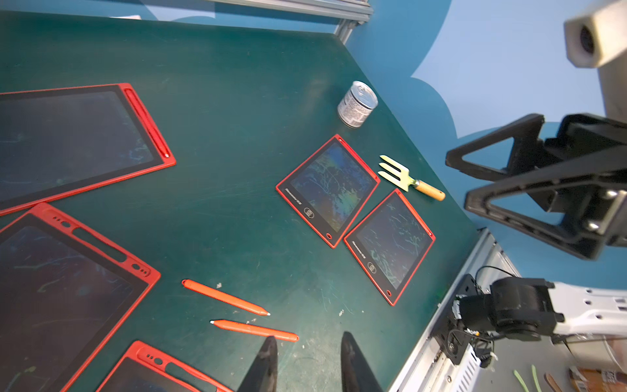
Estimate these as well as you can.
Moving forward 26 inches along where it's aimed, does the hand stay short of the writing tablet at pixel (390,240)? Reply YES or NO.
NO

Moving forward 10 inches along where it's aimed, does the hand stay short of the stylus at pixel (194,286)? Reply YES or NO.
NO

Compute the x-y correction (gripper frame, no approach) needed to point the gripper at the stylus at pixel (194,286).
5.5 inches to the left and 4.2 inches down

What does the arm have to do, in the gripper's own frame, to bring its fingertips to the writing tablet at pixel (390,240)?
6.5 inches to the right, 6.3 inches down and 12.3 inches forward

